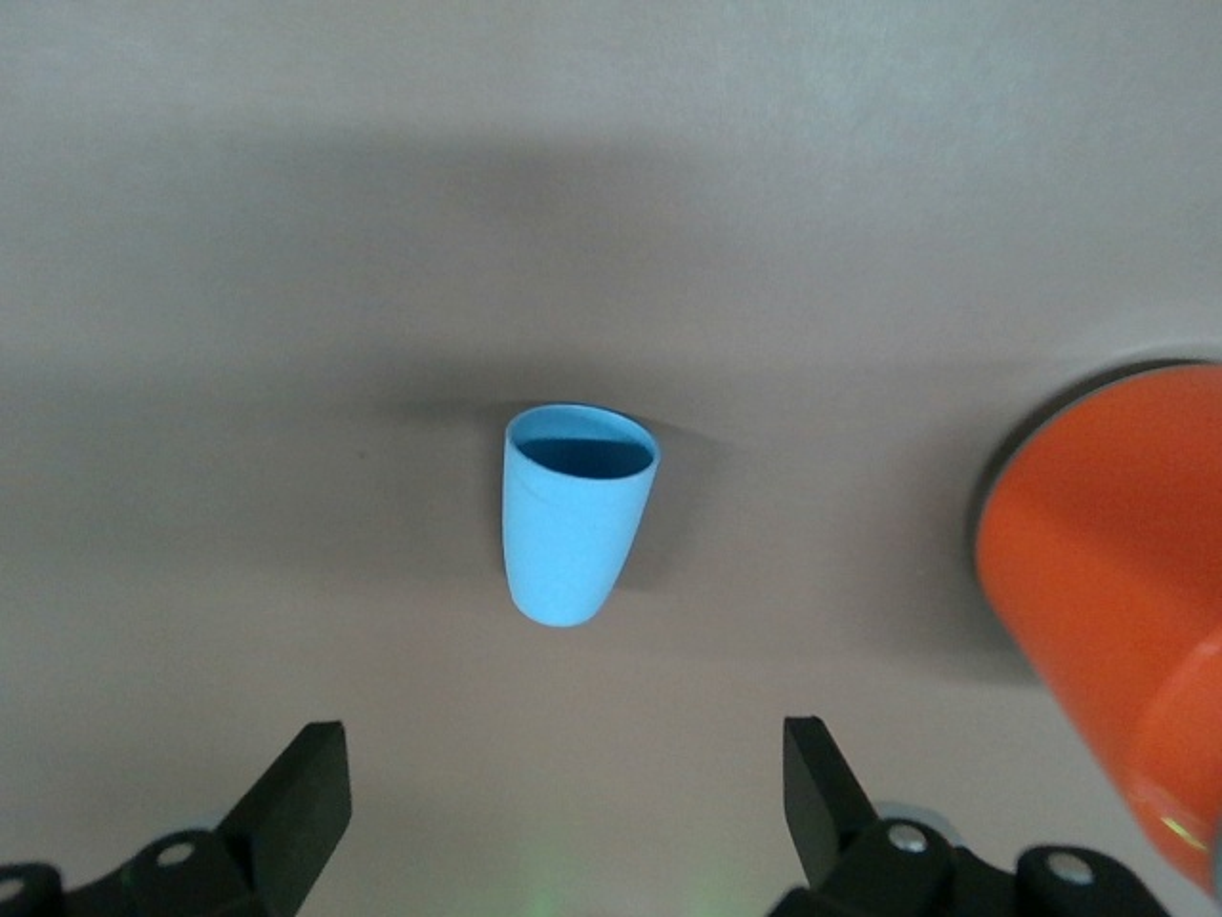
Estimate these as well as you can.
Query: In the real world, how long is the cup?
1) 0.120 m
2) 0.269 m
3) 0.180 m
4) 0.080 m
Result: 1) 0.120 m
Query: Give the depth of the cup relative to the camera.
1) 0.361 m
2) 0.087 m
3) 0.734 m
4) 0.177 m
Result: 1) 0.361 m
Query: Determine the physical width of the cup.
1) 0.299 m
2) 0.146 m
3) 0.072 m
Result: 3) 0.072 m
